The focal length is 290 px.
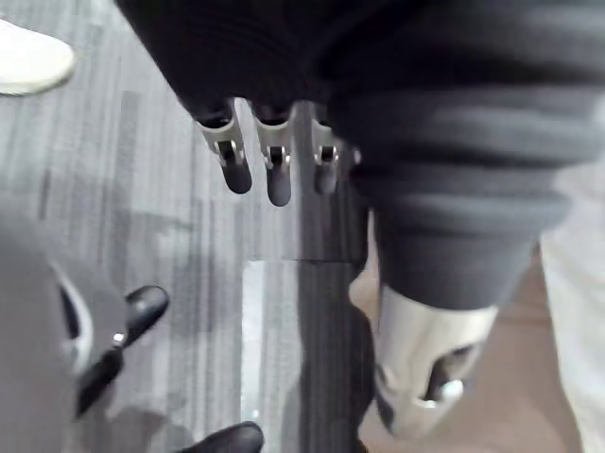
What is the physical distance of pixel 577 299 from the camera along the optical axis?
21.2cm

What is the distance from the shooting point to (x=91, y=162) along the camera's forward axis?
51.8cm

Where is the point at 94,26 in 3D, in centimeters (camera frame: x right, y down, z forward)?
(-43.0, -41.6, 56.1)

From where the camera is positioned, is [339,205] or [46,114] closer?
[46,114]

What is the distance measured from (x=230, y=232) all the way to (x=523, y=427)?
0.53m

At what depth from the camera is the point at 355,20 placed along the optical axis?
0.161ft

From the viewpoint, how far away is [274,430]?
56.6 cm

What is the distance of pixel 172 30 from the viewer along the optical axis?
0.07 metres

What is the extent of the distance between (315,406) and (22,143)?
0.73m

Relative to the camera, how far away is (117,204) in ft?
1.72

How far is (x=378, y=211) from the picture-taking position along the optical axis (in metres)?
0.06

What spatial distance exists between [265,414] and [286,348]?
0.418ft

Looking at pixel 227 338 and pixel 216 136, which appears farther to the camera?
pixel 227 338

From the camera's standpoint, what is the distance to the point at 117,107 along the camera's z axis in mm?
553

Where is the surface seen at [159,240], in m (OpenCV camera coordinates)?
(-0.288, 0.008, 0.544)

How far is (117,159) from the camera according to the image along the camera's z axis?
537 mm

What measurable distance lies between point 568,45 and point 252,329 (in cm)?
60.8

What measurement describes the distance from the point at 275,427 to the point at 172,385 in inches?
8.55

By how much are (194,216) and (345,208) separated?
14.20 inches

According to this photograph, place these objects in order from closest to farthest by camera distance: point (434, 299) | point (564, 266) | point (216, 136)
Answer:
1. point (434, 299)
2. point (216, 136)
3. point (564, 266)

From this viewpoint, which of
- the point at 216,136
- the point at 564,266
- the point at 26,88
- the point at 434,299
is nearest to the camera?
the point at 434,299

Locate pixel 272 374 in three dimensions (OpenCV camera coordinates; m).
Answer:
(-0.077, 0.284, 0.586)

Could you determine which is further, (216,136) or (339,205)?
(339,205)
